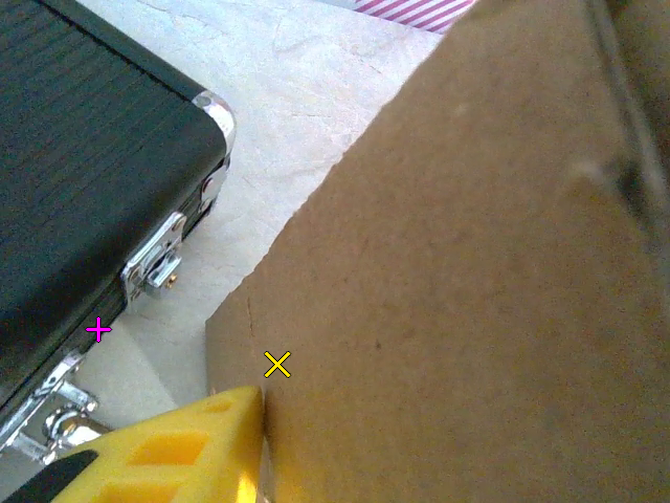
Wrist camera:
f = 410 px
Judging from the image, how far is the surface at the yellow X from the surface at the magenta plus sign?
Somewhere around 7.0 cm.
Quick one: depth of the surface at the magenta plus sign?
Looks like 12.6 cm.
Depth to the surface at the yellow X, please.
Approximately 9.0 cm.
